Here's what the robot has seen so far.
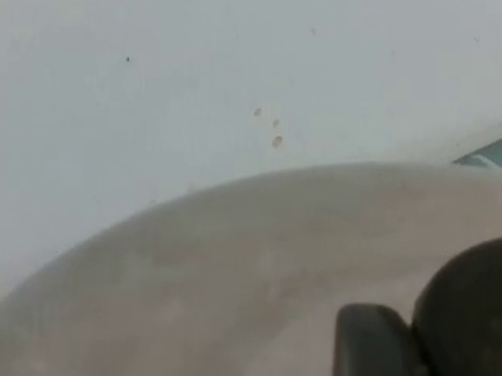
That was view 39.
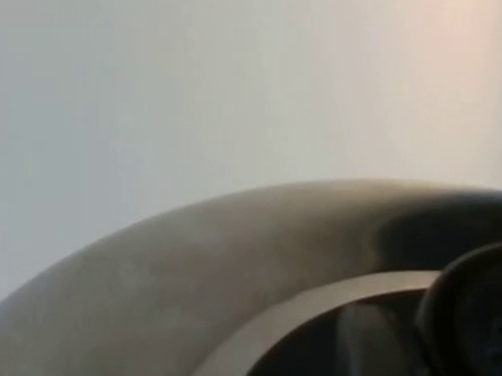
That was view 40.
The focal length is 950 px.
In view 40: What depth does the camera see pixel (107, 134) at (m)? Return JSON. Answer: {"result_m": 0.451}
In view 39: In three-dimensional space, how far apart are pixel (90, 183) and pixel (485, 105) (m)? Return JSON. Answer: {"result_m": 0.215}
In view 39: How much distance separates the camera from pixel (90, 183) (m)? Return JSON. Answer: {"result_m": 0.366}
